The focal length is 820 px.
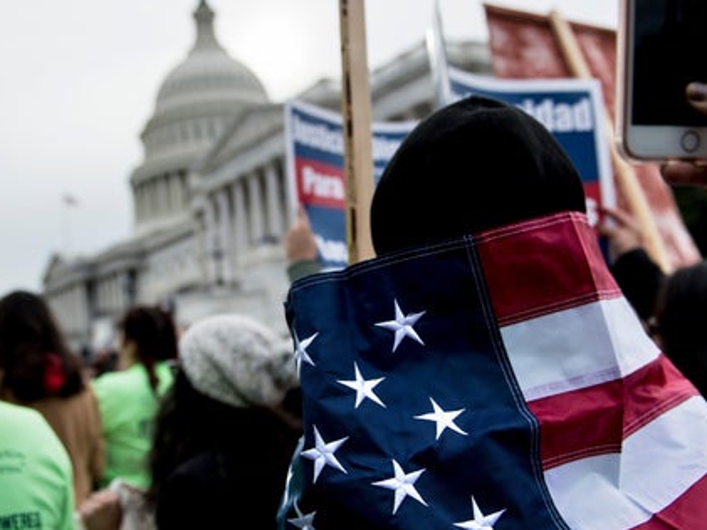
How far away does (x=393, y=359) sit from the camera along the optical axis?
112 centimetres

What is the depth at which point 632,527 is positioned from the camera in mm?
1025

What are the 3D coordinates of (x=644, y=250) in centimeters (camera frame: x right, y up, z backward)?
(125, 6, -360)

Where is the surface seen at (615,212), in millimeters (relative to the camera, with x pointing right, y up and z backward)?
(1220, 247, -3884)

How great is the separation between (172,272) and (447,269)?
70310 millimetres

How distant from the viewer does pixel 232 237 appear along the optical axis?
55.0 m

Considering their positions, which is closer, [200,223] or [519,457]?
[519,457]

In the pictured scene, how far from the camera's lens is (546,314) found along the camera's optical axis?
3.62 feet

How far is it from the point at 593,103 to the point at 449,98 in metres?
1.49

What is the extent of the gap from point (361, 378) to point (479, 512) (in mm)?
234

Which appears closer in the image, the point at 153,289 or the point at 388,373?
the point at 388,373

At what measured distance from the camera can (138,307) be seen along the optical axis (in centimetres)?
502

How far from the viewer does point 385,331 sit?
3.71 feet

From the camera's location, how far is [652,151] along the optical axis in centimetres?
117

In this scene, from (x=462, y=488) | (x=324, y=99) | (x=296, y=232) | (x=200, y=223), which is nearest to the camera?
(x=462, y=488)

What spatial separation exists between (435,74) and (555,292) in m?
2.53

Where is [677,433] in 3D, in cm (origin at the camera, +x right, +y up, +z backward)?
(42, -22, -109)

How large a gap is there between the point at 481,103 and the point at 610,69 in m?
5.35

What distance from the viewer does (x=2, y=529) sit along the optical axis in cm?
188

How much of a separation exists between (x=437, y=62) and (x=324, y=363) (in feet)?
8.53

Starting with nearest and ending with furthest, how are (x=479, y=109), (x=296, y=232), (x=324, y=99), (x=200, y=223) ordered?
(x=479, y=109)
(x=296, y=232)
(x=324, y=99)
(x=200, y=223)

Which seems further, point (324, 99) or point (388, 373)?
point (324, 99)

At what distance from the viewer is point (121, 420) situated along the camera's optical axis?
4488 mm
